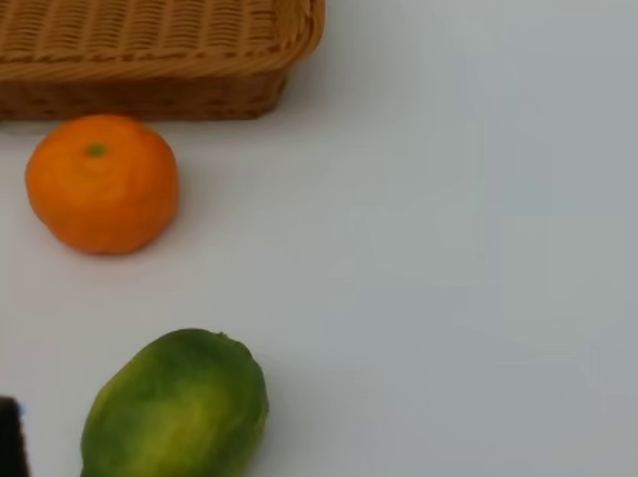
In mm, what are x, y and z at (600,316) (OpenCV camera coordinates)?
(136, 38, 448)

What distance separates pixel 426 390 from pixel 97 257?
0.591ft

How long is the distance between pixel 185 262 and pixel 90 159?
7.2 centimetres

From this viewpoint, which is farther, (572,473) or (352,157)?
(352,157)

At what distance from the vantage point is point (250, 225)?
0.490m

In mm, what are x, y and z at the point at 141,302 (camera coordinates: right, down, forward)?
(-87, 31, 462)

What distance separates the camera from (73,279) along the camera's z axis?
0.472 metres

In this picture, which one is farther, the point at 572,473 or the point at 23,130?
the point at 23,130

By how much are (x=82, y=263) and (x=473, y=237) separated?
7.90 inches

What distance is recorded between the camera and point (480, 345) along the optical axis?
1.443 feet

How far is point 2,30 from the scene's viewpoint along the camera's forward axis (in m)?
0.589

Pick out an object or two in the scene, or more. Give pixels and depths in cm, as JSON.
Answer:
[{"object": "green fruit", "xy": [174, 425], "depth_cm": 35.1}]

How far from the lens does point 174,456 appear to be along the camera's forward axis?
34.8 cm

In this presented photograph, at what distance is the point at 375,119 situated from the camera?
53.9cm

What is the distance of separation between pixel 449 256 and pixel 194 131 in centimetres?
16.8

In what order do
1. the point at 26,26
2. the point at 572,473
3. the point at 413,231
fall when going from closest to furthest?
the point at 572,473, the point at 413,231, the point at 26,26

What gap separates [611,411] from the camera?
41.6 cm

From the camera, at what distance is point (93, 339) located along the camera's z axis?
0.449 metres
